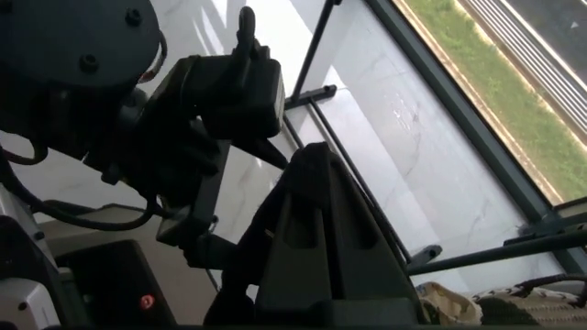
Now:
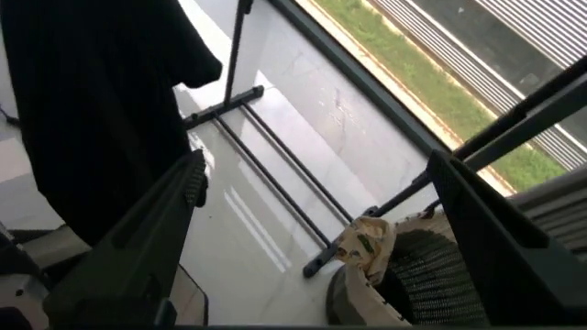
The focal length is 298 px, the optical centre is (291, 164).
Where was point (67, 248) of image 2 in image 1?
[91, 234]
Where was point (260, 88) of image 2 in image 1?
[333, 88]
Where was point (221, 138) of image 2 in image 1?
[276, 136]
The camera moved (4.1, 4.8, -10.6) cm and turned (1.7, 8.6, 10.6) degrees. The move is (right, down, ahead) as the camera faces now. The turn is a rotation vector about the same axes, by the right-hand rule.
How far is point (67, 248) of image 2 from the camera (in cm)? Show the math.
In image 1: (91, 234)
Lens distortion: small
Without the rotation = (91, 234) rotated by (-1.7, -8.6, -10.6) degrees = (36, 297)
Parallax in y = 297 - 248 = 49 px
Pixels from centre = 297 - 164 = 133 px
Depth = (focal length * move down - pixels from centre * move ahead) / parallax = (298 * 4.8 - 133 * (-10.6)) / 49 = (1430.4 - (-1409.8)) / 49 = 2840.2 / 49 = 58.0 cm
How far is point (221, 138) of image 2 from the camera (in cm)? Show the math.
In image 1: (276, 136)
Lens distortion: small
Without the rotation = (276, 136) rotated by (-1.7, -8.6, -10.6) degrees = (227, 152)
Parallax in y = 152 - 138 = 14 px
Pixels from centre = 152 - 164 = -12 px
Depth = (focal length * move down - pixels from centre * move ahead) / parallax = (298 * 4.8 - (-12) * (-10.6)) / 14 = (1430.4 - 127.2) / 14 = 1303.2 / 14 = 93.1 cm
